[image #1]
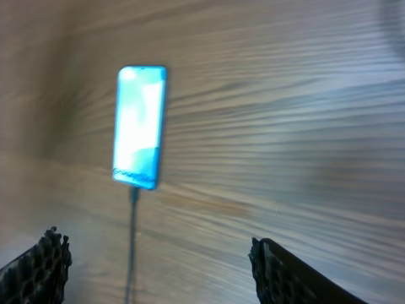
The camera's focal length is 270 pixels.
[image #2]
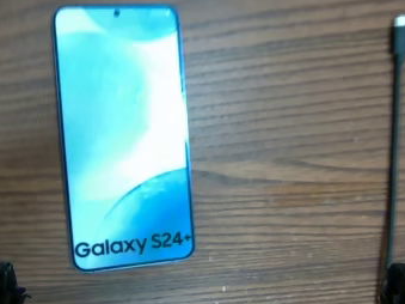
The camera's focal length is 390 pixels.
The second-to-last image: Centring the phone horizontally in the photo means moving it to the right.
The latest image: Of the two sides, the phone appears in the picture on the left.
